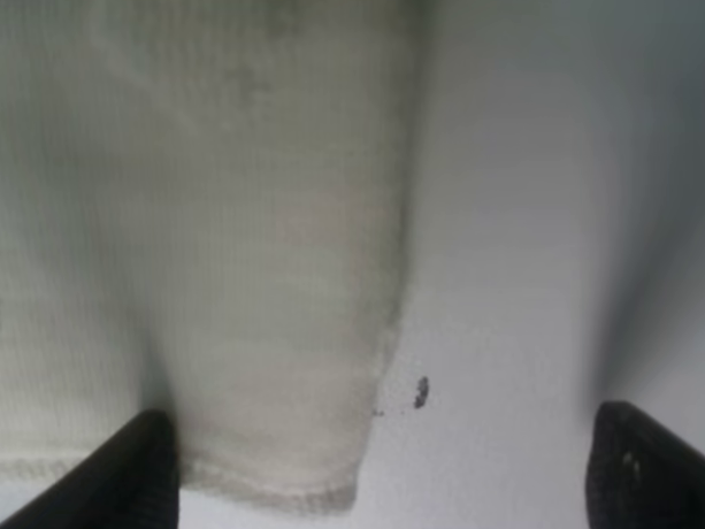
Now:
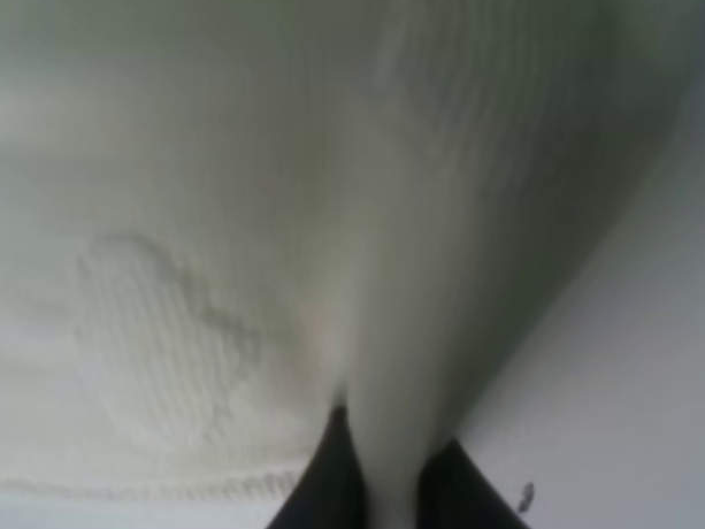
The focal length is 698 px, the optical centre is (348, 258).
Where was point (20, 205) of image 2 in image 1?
out of view
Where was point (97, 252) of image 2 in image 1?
out of view
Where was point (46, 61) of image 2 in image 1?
out of view
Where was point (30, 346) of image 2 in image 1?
out of view
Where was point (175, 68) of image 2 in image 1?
out of view
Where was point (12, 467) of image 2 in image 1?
out of view
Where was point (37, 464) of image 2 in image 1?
out of view
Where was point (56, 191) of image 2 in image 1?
out of view
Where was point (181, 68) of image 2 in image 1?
out of view
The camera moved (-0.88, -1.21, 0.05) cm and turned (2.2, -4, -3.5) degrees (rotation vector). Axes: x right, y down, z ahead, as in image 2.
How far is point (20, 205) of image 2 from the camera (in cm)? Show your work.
Same point in image 1: out of view, so can't triangulate
Depth ≈ 10.5 cm
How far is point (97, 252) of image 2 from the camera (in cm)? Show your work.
Same point in image 1: out of view, so can't triangulate
Depth ≈ 10.9 cm
